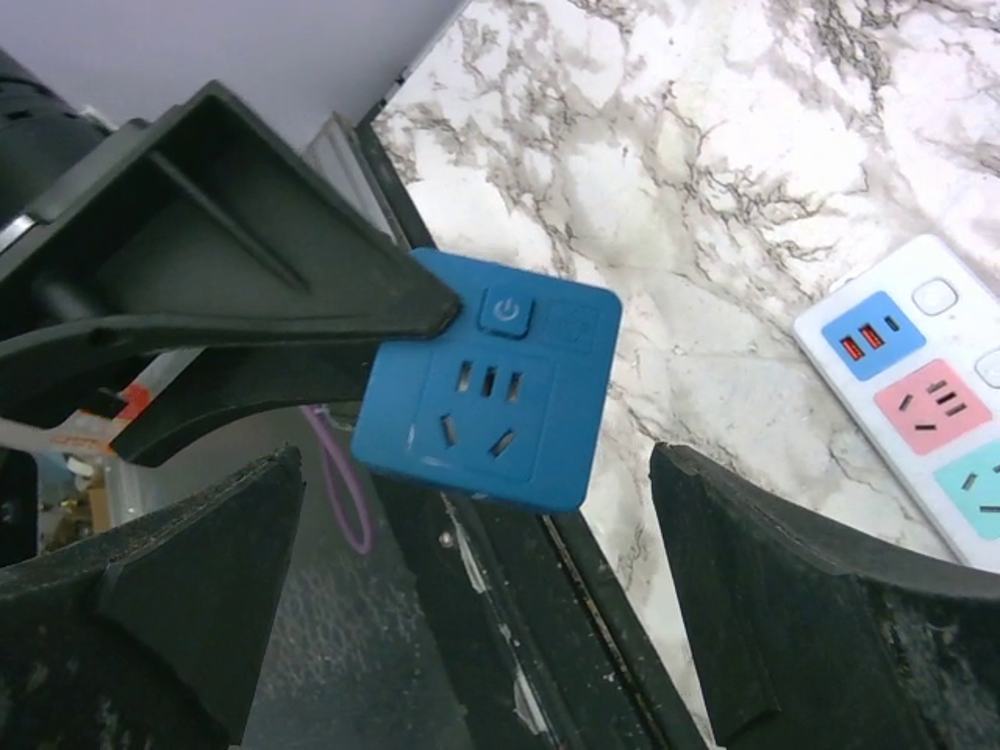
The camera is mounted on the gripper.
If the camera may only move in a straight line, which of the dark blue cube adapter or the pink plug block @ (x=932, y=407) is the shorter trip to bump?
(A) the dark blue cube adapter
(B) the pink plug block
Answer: A
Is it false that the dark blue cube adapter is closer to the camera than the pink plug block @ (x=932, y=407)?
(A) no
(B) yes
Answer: A
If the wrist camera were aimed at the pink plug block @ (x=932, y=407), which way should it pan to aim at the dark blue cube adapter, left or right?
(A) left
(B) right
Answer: A
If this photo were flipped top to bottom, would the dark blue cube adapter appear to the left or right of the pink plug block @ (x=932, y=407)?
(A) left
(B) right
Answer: A
